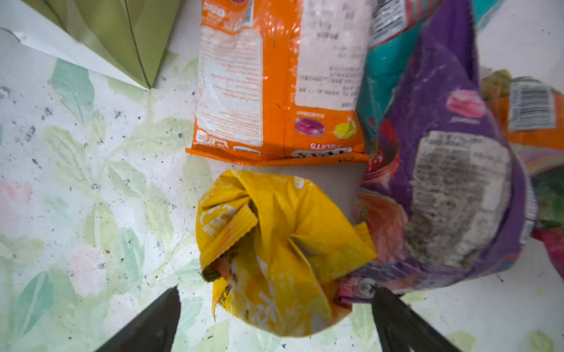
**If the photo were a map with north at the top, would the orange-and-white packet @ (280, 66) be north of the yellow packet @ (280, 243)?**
yes

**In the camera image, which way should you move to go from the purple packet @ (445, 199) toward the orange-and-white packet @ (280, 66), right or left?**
left

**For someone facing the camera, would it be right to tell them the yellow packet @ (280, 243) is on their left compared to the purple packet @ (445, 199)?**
no

